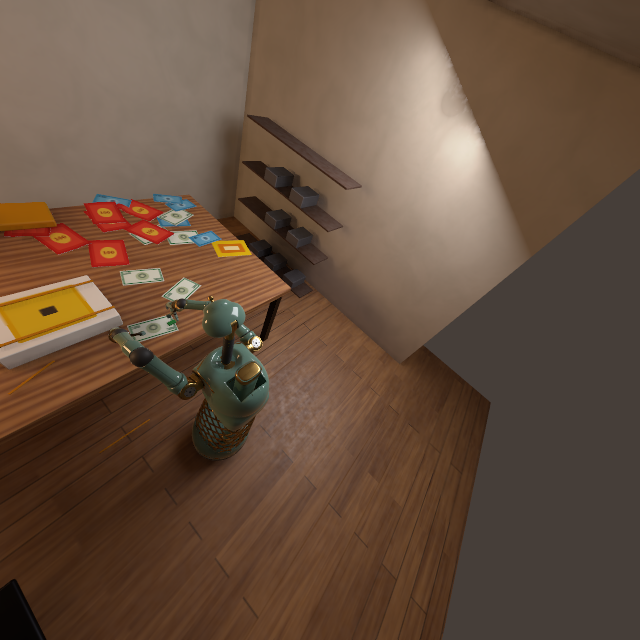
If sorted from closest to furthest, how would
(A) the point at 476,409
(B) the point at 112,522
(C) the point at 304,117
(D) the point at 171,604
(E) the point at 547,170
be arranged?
(D) the point at 171,604 < (B) the point at 112,522 < (E) the point at 547,170 < (C) the point at 304,117 < (A) the point at 476,409

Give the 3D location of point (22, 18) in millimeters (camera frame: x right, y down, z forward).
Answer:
(-1760, -1784, 1436)

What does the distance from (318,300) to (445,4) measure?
8.258 ft

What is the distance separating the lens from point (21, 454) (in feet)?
4.730

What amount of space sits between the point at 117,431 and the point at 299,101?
3153 mm

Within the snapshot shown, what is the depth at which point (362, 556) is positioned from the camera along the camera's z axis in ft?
5.617

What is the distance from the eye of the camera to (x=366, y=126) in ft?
6.772

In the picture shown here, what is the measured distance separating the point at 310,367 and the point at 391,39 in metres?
2.679

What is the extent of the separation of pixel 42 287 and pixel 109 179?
1.630 m

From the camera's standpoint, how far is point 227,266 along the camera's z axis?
1.902 m

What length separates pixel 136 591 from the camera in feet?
4.225

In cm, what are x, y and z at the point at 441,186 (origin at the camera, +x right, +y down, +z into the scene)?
(96.7, -106.2, 193.1)

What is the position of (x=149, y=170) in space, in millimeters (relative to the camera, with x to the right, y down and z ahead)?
(-1718, -1506, 2445)

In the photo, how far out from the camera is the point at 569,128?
1.429m

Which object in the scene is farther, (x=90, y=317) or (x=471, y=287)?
(x=471, y=287)

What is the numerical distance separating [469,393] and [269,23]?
4401 millimetres

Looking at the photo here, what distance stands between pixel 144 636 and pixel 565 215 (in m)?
3.390

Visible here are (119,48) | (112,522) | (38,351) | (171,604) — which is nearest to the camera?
(38,351)

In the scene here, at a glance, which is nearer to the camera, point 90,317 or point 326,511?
point 90,317

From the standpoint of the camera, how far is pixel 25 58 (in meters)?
1.530

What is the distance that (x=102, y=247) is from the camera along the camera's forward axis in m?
1.604

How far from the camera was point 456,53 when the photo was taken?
1569mm

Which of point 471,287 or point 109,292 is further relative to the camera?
point 471,287
